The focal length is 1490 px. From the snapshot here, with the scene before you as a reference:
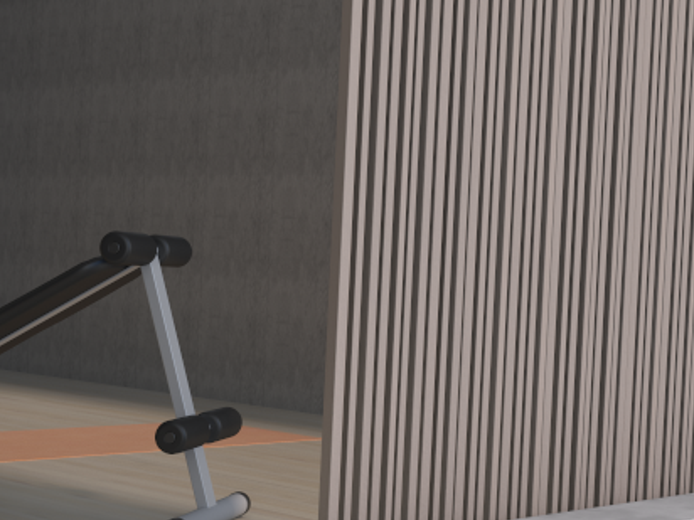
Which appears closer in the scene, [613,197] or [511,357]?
[511,357]

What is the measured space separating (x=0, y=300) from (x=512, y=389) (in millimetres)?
6677

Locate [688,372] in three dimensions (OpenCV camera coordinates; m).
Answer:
(0.70, 0.23, 3.00)

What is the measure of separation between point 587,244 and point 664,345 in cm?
34

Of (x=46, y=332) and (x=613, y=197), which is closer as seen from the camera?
(x=613, y=197)

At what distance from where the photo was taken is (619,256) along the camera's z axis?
9.25 feet

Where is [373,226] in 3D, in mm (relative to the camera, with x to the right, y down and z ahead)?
(42, -52, 2345)

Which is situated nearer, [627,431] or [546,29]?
[546,29]

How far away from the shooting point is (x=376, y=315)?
238 cm

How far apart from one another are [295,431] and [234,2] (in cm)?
239

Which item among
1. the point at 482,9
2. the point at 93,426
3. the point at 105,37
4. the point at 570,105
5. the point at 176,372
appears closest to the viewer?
the point at 482,9

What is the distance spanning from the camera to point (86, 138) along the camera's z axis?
27.3 feet

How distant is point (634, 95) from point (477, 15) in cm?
47

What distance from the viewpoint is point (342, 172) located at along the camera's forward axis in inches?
90.9

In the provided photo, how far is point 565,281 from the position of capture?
8.86ft

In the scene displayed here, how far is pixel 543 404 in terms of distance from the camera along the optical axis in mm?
2675

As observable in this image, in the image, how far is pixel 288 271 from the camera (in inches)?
281

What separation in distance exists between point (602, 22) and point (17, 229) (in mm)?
6471

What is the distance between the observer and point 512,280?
8.51 feet

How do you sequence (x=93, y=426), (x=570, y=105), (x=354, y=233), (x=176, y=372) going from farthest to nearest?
(x=93, y=426)
(x=176, y=372)
(x=570, y=105)
(x=354, y=233)

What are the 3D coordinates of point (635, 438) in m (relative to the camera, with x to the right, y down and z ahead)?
(0.56, 0.35, 2.88)

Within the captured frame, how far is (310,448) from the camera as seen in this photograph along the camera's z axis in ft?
18.5

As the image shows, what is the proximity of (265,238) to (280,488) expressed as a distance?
2.80m
